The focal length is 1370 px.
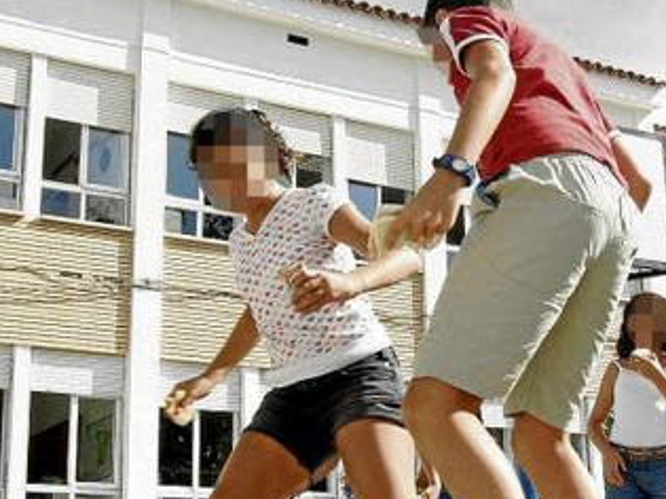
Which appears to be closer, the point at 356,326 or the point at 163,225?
the point at 356,326

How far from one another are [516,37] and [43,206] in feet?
55.8

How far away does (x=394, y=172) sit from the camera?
23.2m

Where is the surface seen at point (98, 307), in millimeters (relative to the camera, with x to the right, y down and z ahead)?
(-3216, 796, 19572)

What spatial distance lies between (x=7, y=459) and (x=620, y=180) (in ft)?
52.4

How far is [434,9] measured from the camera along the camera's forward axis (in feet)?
11.4

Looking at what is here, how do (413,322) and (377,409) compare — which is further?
(413,322)

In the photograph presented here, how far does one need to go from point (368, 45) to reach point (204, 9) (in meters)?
3.00

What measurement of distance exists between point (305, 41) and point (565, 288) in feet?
65.7

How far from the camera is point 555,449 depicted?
3.14m

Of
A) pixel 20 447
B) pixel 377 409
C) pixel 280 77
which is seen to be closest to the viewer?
pixel 377 409

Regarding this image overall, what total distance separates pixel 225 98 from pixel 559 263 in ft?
62.0

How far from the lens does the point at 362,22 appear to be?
22814 millimetres

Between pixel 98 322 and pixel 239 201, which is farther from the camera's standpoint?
pixel 98 322

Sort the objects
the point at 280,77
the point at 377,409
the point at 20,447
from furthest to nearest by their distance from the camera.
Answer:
the point at 280,77 > the point at 20,447 > the point at 377,409

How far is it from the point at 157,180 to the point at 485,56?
1758cm

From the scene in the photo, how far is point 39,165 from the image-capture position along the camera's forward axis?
64.7ft

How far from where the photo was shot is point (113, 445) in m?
19.2

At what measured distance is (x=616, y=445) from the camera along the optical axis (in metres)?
6.89

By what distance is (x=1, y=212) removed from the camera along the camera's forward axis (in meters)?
19.1

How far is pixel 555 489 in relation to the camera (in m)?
3.09

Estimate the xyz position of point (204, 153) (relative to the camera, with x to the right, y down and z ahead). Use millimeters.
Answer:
(-398, -303, 4357)

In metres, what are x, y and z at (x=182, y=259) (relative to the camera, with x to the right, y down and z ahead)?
(-2.17, 0.13, 20.52)
